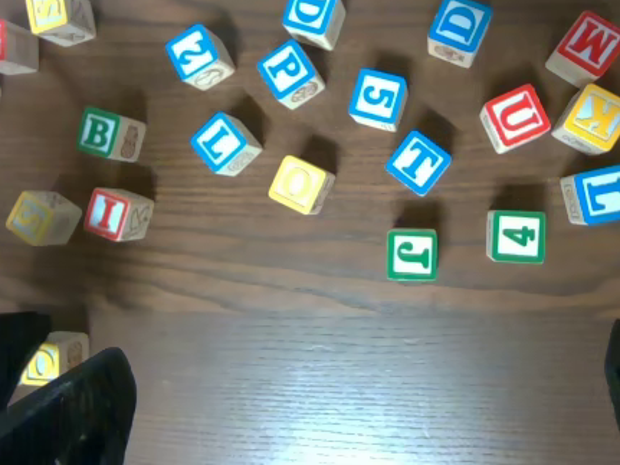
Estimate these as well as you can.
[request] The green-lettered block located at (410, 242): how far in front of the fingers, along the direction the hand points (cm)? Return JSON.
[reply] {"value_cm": 17.9}
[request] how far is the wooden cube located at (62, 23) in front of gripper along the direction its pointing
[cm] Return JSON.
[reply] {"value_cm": 27.6}
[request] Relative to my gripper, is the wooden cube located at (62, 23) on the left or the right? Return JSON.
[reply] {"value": "left"}
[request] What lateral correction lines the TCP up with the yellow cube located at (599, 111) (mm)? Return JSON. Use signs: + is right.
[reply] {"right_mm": 141}
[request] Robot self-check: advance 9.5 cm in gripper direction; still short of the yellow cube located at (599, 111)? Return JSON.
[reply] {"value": true}
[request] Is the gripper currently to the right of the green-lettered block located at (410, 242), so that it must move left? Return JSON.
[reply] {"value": false}
